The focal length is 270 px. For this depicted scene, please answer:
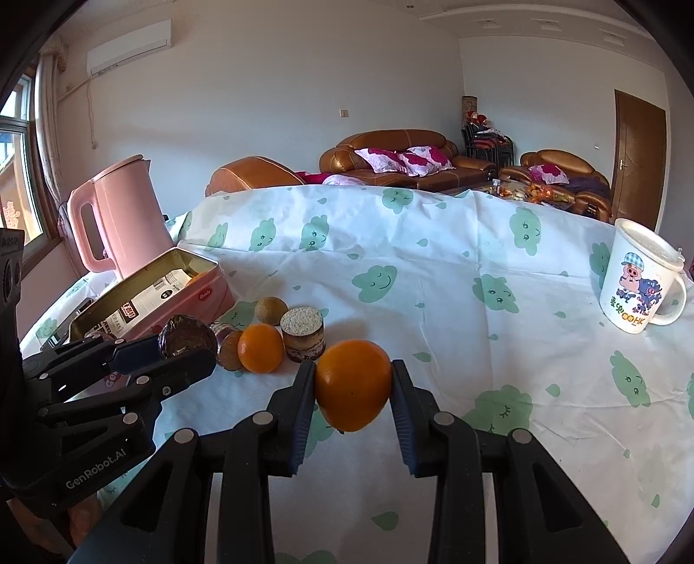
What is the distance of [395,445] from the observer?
138 mm

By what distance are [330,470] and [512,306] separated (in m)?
0.21

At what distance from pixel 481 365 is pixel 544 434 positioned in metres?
0.07

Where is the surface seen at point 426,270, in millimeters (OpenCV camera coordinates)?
(84, -31, 288)

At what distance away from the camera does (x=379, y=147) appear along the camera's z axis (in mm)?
2508

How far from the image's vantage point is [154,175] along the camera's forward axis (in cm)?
165.4

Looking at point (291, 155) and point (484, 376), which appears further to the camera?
point (291, 155)

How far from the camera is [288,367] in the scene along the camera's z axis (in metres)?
0.20

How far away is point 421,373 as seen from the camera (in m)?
0.18

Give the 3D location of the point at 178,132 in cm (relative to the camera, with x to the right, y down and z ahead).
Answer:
(-149.0, -144.3, 160.1)

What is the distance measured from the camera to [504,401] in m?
0.15

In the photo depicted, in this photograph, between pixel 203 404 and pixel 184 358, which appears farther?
pixel 203 404

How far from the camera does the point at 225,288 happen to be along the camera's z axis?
0.851 feet

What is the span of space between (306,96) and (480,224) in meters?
2.74

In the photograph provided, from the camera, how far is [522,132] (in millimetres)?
2816

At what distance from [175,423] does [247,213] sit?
36.0 centimetres

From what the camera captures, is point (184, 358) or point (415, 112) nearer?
point (184, 358)

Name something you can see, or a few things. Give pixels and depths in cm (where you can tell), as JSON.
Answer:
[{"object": "cartoon mug", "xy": [638, 277]}, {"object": "orange", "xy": [352, 385], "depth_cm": 10.1}]
